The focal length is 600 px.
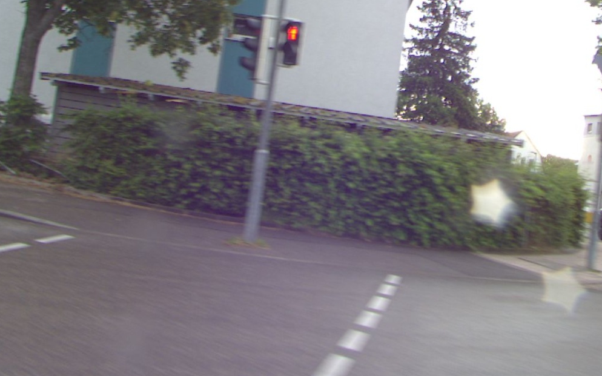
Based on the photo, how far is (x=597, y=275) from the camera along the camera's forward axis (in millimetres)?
10612

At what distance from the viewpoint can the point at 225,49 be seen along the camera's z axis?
16.7 meters

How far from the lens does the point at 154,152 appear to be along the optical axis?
33.7 ft

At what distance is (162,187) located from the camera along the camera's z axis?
10.1 metres

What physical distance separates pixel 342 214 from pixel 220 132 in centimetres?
245

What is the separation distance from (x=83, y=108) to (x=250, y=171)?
4.54m

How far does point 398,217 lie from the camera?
35.0 feet

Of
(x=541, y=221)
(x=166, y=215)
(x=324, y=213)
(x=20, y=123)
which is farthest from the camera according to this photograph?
(x=541, y=221)

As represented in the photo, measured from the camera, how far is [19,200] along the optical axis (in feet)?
28.7

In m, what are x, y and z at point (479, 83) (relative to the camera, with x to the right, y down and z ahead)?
(11.96, -6.73, 38.72)

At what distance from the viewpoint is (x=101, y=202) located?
9.64 meters

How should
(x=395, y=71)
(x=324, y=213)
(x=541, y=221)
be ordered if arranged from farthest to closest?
(x=395, y=71)
(x=541, y=221)
(x=324, y=213)

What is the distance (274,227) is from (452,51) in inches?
1261

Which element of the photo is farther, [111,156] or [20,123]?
[20,123]

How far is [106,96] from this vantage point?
12.5 metres

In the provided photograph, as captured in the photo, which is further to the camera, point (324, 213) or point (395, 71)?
point (395, 71)

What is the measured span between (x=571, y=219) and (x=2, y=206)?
39.5ft

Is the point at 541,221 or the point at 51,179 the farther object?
the point at 541,221

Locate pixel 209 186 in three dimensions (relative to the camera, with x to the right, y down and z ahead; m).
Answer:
(-1.47, -0.04, 10.06)

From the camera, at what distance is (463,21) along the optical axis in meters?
38.7

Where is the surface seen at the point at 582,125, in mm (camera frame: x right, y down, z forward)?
(35901, -7667, 72931)

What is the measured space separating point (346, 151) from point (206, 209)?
99.3 inches

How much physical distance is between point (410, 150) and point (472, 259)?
2.15 m
